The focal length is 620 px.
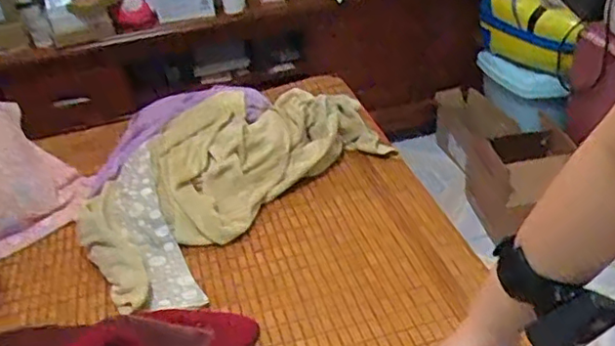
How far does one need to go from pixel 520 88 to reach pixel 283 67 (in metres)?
0.693

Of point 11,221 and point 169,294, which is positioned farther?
point 11,221

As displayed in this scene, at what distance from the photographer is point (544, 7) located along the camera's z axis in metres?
1.666

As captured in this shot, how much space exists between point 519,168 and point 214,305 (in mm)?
1091

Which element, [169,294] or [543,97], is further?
[543,97]

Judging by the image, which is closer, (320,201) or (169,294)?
(169,294)

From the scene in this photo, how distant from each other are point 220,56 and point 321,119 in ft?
2.648

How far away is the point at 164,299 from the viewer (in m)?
0.878

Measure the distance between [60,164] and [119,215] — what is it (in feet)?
0.974

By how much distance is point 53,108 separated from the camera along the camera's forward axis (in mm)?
1808

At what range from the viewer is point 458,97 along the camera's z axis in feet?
6.485

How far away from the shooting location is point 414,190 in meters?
1.081

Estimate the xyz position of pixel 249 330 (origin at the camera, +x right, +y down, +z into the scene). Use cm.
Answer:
(-7.5, 20.4, 80.7)

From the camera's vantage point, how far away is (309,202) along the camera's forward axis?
1.051 m

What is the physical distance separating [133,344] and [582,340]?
0.482m

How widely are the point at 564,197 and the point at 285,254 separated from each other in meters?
0.537

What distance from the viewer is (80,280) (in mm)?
957

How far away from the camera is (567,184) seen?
0.470m

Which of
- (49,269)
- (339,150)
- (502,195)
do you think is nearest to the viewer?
(49,269)

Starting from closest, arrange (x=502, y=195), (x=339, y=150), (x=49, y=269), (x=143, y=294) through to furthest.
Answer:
(x=143, y=294) < (x=49, y=269) < (x=339, y=150) < (x=502, y=195)

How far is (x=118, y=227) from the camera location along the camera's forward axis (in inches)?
39.37

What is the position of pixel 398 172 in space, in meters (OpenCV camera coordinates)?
(0.163, -0.001, 1.116)

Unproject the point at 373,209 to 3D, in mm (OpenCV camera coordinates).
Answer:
(109, 61, 1032)
